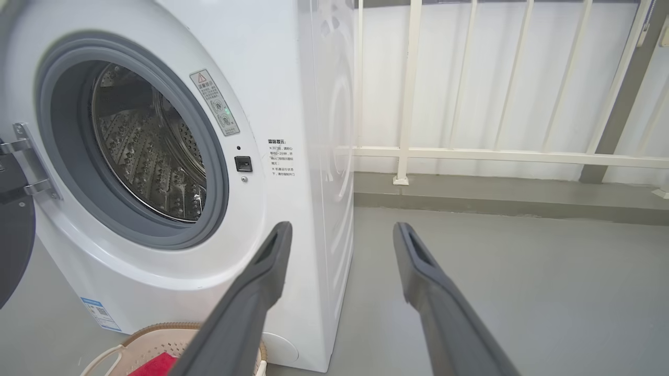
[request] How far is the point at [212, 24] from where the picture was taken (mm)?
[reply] About 255 millimetres
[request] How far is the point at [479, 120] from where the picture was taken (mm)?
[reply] About 1048 millimetres
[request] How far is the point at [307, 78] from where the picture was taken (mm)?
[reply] About 275 millimetres
